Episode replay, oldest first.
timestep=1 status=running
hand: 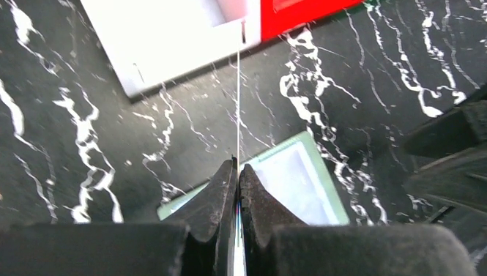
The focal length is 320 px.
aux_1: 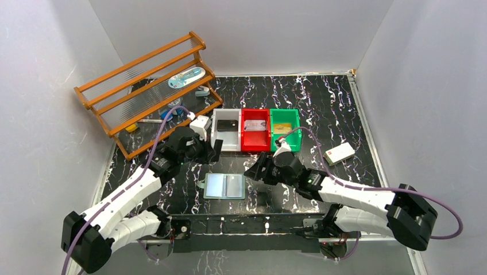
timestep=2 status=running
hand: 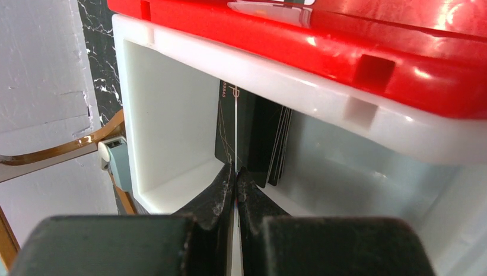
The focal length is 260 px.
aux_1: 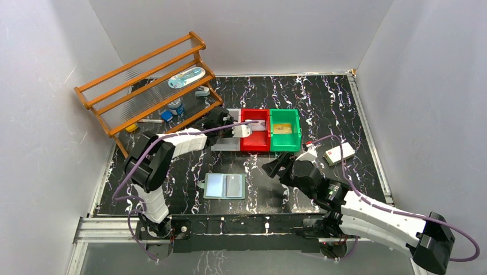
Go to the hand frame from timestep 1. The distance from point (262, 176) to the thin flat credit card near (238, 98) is 0.076 metres.
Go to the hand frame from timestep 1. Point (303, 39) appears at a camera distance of 0.317 metres.
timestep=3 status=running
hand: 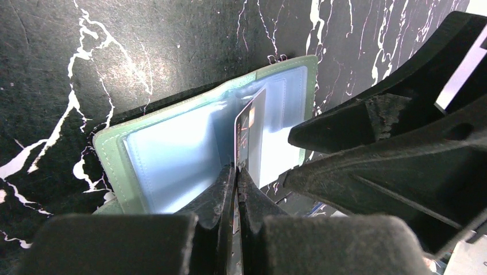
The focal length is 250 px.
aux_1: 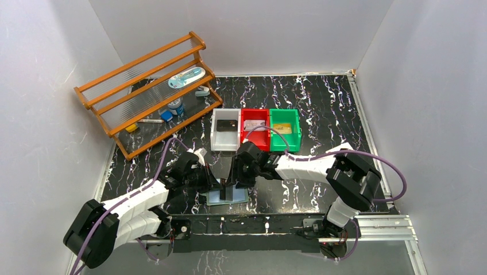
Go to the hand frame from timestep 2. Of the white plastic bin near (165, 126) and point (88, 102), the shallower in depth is the white plastic bin near (165, 126).
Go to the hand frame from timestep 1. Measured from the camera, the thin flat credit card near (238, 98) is 0.296 metres away.
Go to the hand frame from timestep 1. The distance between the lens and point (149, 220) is 0.271 metres.
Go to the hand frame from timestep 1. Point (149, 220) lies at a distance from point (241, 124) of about 0.117 metres.
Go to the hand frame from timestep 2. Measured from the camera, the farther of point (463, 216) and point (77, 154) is point (77, 154).
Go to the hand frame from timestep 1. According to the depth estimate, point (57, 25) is 0.255 metres from the camera.
